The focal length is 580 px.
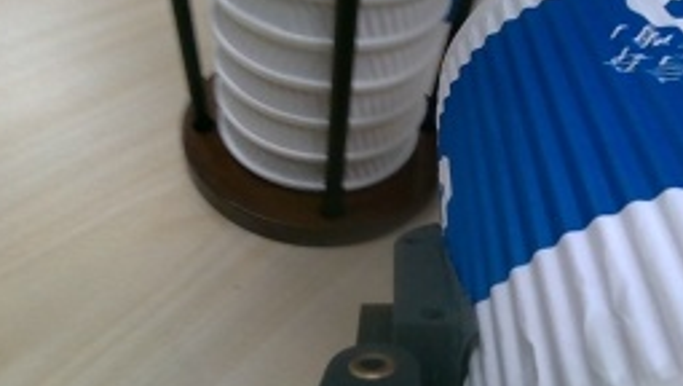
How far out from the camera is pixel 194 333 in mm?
187

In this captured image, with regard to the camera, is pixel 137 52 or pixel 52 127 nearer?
pixel 52 127

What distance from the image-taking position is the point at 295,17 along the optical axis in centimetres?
16.6

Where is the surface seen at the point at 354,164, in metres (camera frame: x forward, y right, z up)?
(0.208, 0.005, 0.010)

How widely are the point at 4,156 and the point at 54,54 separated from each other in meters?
0.06

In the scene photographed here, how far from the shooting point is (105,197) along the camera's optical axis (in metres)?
0.22

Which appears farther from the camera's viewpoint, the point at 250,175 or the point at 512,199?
the point at 250,175

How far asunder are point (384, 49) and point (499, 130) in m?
0.09

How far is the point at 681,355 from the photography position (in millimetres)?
55

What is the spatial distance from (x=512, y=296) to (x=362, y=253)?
139 mm

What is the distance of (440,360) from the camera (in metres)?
0.07

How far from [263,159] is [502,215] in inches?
5.49

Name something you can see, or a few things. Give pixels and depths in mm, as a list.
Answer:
- cup (668, 221): 66 mm

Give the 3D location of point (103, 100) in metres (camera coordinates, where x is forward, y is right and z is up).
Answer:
(0.258, -0.098, 0.038)

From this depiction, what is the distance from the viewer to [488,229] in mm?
86

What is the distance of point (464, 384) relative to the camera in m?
0.08

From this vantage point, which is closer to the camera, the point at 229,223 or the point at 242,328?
the point at 242,328

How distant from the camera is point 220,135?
0.755 ft
